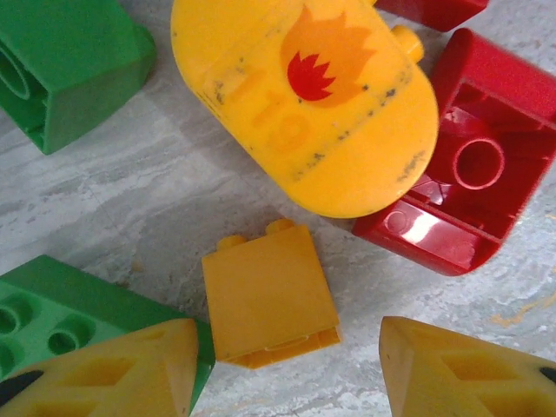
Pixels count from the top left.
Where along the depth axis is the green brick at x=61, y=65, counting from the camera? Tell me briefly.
7.1 cm or so.
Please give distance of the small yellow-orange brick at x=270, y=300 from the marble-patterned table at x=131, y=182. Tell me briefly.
5.6 cm or so.
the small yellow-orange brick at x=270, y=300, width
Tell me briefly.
I'd estimate 3.2 cm.
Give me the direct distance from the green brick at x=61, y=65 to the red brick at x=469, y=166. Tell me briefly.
roughly 9.9 cm
